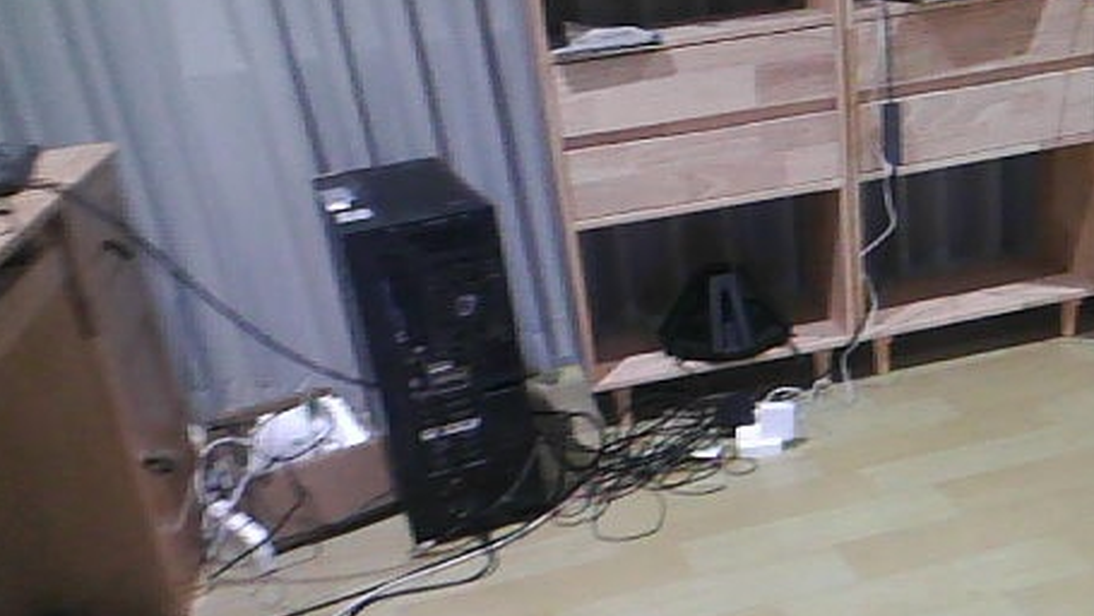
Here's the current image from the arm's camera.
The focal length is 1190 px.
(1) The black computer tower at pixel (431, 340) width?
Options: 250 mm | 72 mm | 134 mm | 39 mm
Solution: 250 mm
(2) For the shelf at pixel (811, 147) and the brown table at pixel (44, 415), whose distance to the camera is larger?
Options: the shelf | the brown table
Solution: the shelf
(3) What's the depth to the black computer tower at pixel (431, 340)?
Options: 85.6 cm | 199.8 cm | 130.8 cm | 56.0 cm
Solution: 199.8 cm
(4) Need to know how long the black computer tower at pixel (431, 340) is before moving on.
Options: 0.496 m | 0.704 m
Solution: 0.704 m
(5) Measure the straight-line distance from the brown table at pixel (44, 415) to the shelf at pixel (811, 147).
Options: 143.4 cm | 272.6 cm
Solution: 143.4 cm
